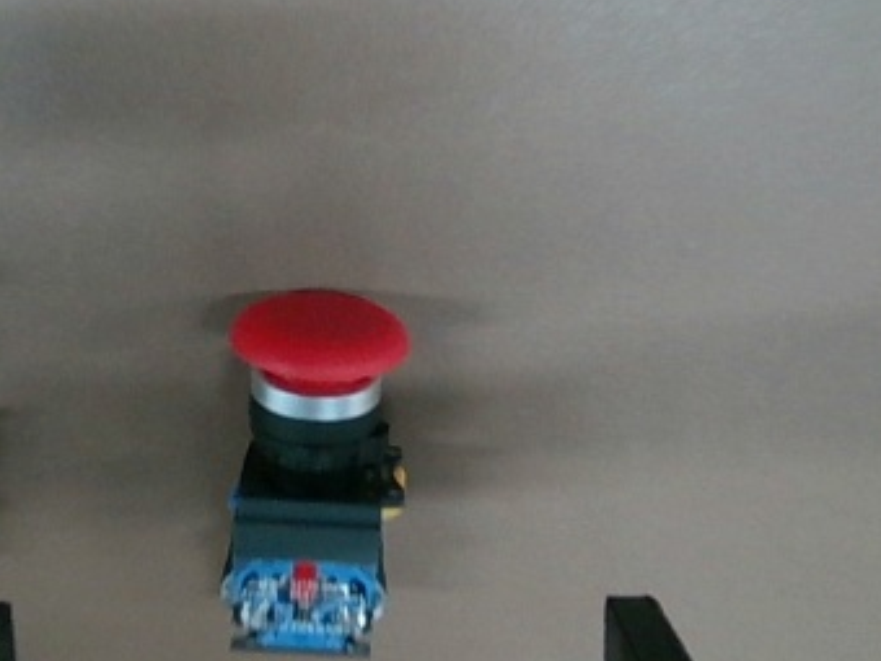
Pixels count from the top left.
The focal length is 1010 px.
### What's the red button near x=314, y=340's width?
37 mm

